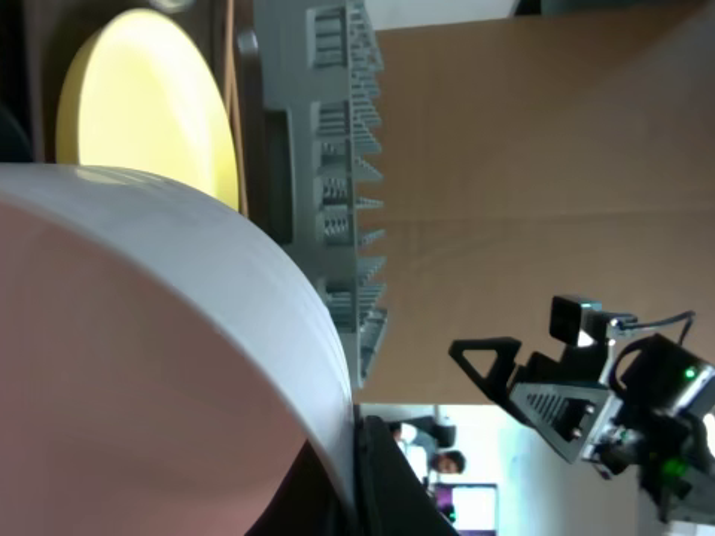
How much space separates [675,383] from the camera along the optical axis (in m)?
0.434

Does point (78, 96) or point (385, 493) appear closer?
point (385, 493)

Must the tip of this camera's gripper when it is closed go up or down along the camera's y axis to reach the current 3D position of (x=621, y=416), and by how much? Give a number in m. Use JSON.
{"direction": "down", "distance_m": 0.102}

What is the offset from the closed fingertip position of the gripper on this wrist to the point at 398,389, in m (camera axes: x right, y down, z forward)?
(0.095, 0.240, 1.001)

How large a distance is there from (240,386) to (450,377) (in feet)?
3.334

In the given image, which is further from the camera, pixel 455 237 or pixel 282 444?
pixel 455 237

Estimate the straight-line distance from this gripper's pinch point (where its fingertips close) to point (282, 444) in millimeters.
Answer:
28

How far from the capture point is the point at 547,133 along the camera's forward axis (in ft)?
3.290

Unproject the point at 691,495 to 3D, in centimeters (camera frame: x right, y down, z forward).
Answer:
(29.8, 20.3, 43.5)

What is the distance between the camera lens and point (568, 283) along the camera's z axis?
1.031 m

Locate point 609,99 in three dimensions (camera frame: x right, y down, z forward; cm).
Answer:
(50.7, -34.0, 98.3)

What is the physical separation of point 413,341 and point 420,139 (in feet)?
1.440

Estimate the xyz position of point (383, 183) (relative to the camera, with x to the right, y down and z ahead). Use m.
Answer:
(0.055, -0.181, 1.045)

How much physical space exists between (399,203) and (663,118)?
548 mm

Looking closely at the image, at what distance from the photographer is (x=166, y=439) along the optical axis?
124 millimetres

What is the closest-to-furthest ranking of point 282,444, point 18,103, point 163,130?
point 282,444
point 18,103
point 163,130

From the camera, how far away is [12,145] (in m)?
0.159

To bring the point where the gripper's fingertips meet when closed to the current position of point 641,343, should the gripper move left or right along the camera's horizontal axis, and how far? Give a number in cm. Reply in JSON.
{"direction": "right", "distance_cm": 26.5}

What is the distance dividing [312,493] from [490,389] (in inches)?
17.45

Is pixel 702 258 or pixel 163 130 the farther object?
pixel 702 258

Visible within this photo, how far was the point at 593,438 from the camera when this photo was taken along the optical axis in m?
0.394

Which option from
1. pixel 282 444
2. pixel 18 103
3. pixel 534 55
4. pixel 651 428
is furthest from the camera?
pixel 534 55

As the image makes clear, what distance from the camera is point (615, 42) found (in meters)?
0.971

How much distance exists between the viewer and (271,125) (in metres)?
0.519

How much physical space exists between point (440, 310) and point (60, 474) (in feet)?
3.204

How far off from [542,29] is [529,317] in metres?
0.593

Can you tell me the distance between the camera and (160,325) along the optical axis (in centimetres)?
10.9
